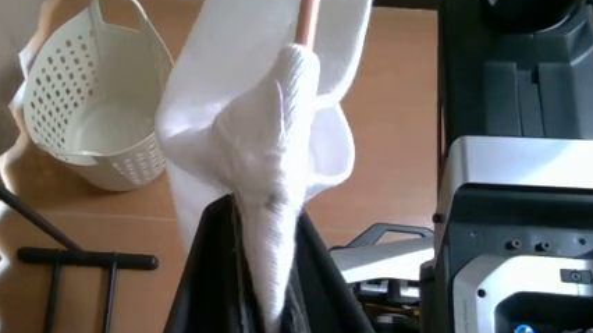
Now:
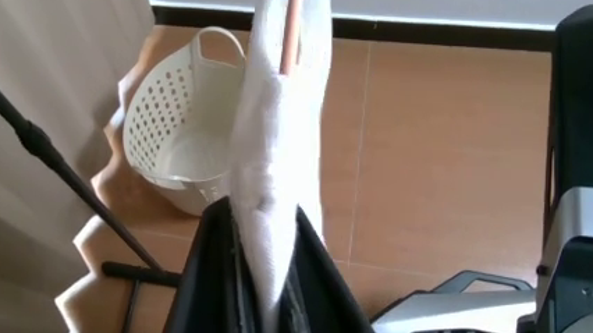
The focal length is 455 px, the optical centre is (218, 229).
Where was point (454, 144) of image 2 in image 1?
[361, 102]
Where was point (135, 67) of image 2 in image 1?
[35, 36]
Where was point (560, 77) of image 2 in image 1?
[444, 30]
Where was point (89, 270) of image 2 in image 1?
[1, 258]
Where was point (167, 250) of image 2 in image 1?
[86, 229]
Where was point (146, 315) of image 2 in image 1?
[71, 300]
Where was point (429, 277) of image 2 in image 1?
[344, 233]
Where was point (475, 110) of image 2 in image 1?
[378, 69]
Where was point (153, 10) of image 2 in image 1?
out of view
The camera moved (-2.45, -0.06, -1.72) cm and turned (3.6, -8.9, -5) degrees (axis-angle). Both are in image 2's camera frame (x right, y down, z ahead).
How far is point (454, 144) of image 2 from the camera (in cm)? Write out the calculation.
Same point in image 1: (361, 102)
Lens distortion: small
Without the rotation = (361, 102) rotated by (-3.6, 8.9, 5) degrees = (451, 142)
Parallax in x = 451 - 454 = -3 px, too small to triangulate
Depth by eye ~ 133.1 cm
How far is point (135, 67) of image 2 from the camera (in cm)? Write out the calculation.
Same point in image 1: (35, 36)
Lens distortion: small
Without the rotation = (35, 36) rotated by (-3.6, 8.9, 5) degrees = (131, 66)
Parallax in x = 131 - 135 = -4 px, too small to triangulate
Depth by eye ~ 141.3 cm
